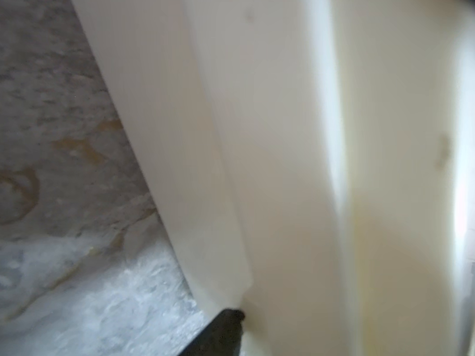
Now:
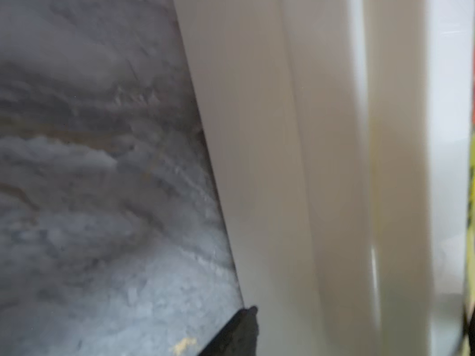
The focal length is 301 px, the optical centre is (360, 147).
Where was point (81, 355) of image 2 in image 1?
out of view
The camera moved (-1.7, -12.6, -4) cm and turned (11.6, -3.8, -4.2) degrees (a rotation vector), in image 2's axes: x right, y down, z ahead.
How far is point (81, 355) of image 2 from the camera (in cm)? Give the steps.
In image 1: out of view, so can't triangulate
Estimated depth ≈ 9.3 cm
